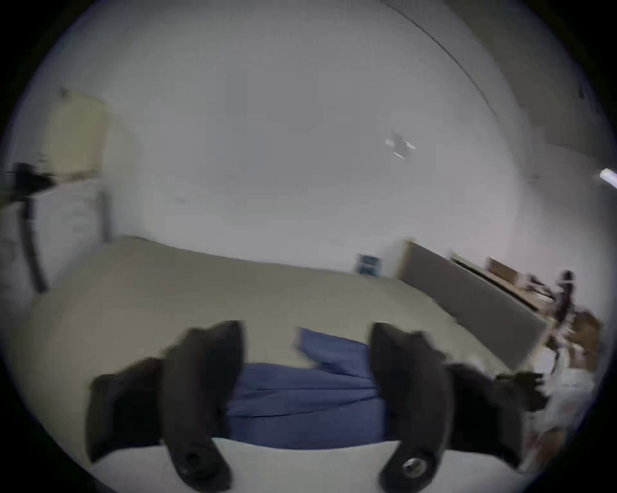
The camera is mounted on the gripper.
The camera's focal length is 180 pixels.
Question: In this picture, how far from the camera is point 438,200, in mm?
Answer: 1289 millimetres

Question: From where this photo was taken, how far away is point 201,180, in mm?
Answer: 864 millimetres

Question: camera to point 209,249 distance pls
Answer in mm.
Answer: 999 millimetres

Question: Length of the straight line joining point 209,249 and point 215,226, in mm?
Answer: 151 millimetres

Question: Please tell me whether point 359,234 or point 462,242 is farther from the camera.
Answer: point 462,242

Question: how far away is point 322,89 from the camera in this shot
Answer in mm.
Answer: 827 millimetres

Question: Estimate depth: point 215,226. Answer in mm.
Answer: 969 millimetres

